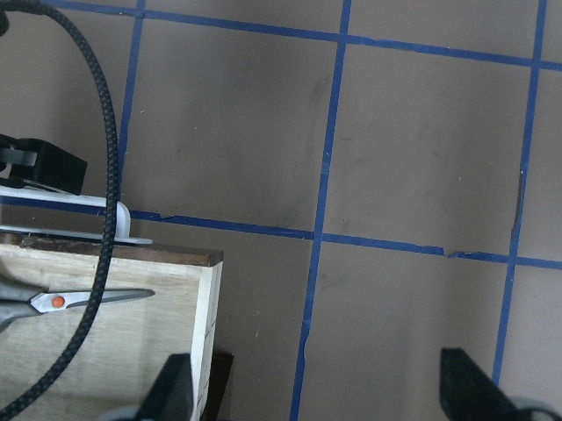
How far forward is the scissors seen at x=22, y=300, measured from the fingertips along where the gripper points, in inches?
7.0 in
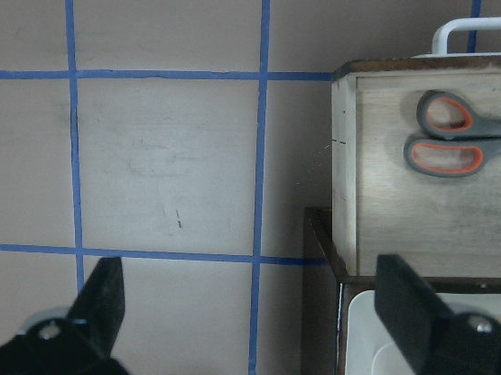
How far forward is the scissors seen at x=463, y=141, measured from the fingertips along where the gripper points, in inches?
9.4 in
